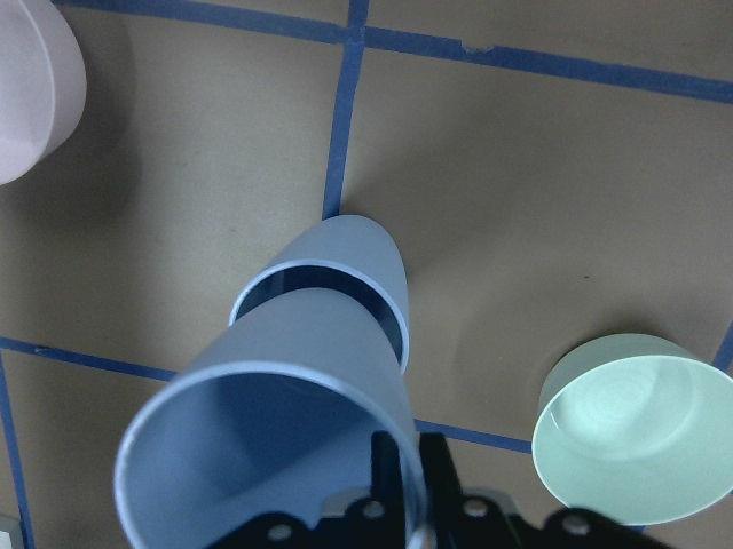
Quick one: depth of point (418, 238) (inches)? Somewhere near 12.3 in.
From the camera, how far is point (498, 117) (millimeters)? I'd estimate 279 mm.
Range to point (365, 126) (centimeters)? The camera is 29.1 cm from point (365, 126).
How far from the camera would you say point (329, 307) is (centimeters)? The depth is 18.0 cm.
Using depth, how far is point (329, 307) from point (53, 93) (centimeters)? Roughly 19.0 cm in a straight line.
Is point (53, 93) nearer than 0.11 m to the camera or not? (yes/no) No
